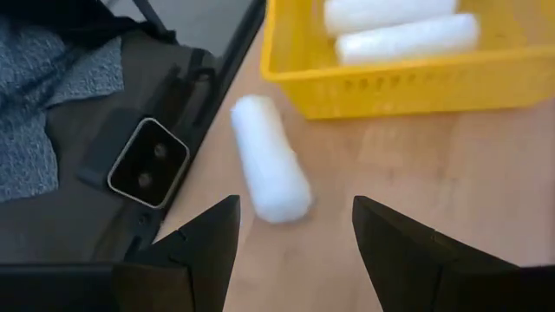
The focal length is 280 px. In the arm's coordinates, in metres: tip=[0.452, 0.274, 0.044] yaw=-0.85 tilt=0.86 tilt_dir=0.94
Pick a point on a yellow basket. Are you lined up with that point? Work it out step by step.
Yellow basket: pixel (391, 82)
Where the gripper would land if lowered vertically: (318, 233)
Offset right in the picture ≈ 0.044 m
Offset up in the picture ≈ 0.061 m
Picture right, in the arm's axes = (cos(yaw), sin(yaw)) = (cos(-0.85), sin(-0.85)) = (0.660, -0.751)
Picture up, in the arm's axes = (-sin(yaw), cos(yaw)) = (0.751, 0.660)
Move = offset right · picture right + offset up · picture up = 0.044 · (0.660, -0.751) + 0.061 · (0.751, 0.660) = (0.075, 0.007) m
Target = tip + move = (0.452, 0.274) + (0.075, 0.007) = (0.527, 0.281) m
Distance to move = √(0.075² + 0.007²) = 0.075 m
Lined up (within 0.02 m)? 0.075 ≥ 0.02, so no
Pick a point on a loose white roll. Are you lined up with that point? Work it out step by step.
Loose white roll: pixel (270, 169)
Where the gripper would land if lowered vertically: (318, 233)
Offset right in the picture ≈ -0.021 m
Offset up in the picture ≈ 0.031 m
Picture right, in the arm's axes = (cos(yaw), sin(yaw)) = (cos(-0.85), sin(-0.85)) = (0.660, -0.751)
Picture up, in the arm's axes = (-sin(yaw), cos(yaw)) = (0.751, 0.660)
Move = offset right · picture right + offset up · picture up = -0.021 · (0.660, -0.751) + 0.031 · (0.751, 0.660) = (0.009, 0.036) m
Target = tip + move = (0.452, 0.274) + (0.009, 0.036) = (0.461, 0.310) m
Distance to move = √(0.009² + 0.036²) = 0.037 m
Lined up (within 0.02 m)? 0.037 ≥ 0.02, so no
